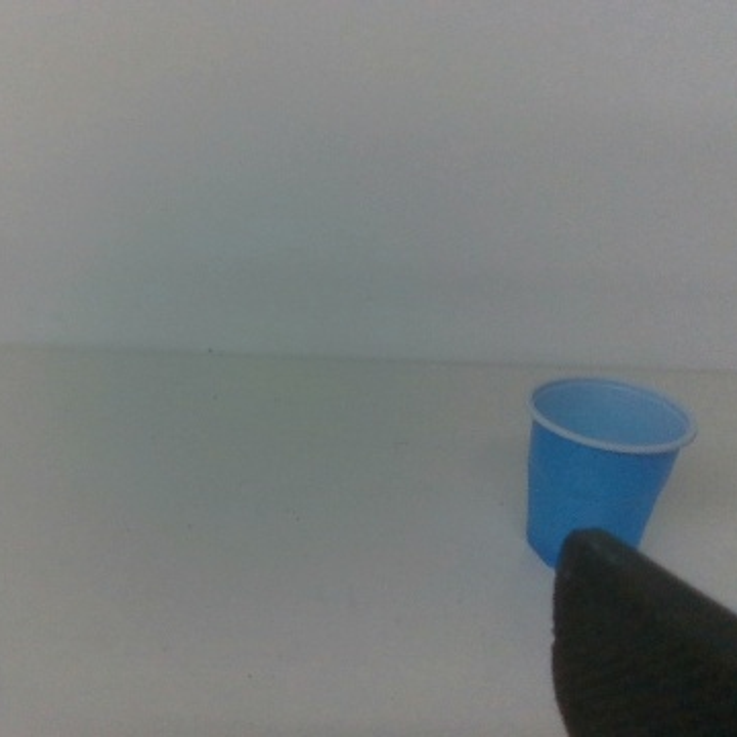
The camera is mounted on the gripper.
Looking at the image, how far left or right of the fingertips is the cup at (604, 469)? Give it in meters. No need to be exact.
Right: 0.15 m
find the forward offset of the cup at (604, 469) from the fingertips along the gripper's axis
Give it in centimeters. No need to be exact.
Approx. 25 cm
